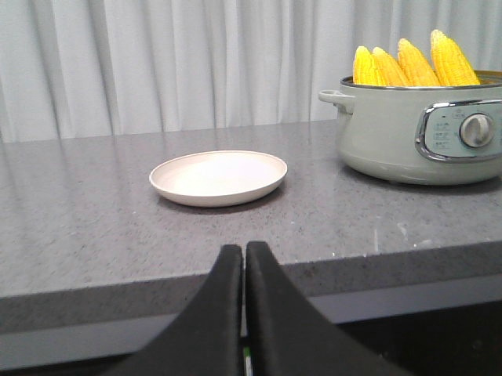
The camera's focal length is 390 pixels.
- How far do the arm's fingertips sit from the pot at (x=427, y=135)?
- 422 mm.
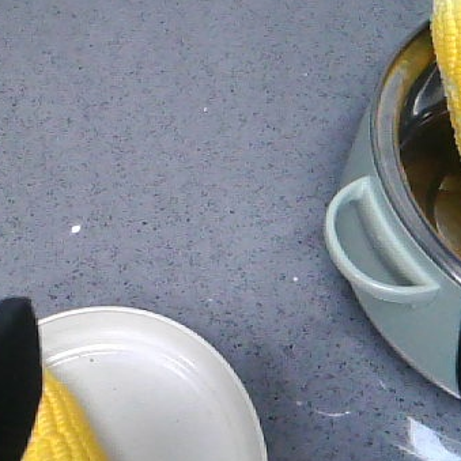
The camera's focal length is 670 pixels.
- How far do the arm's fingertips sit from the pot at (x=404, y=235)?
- 237 mm.
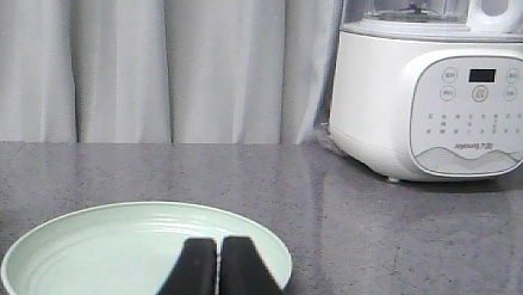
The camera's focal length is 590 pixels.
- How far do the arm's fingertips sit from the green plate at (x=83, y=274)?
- 335 mm.
